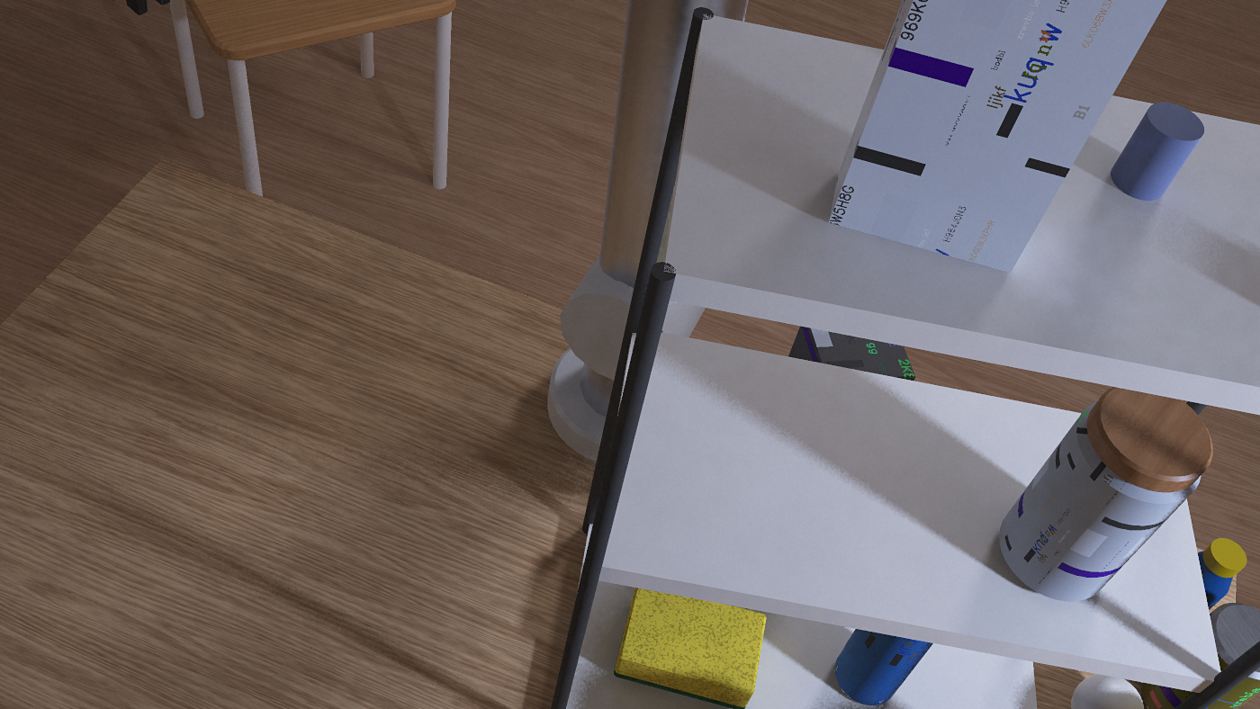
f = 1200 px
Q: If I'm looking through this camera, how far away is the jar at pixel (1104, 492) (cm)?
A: 66.6
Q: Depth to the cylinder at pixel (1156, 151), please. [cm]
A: 57.4
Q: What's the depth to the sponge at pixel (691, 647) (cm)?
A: 94.5
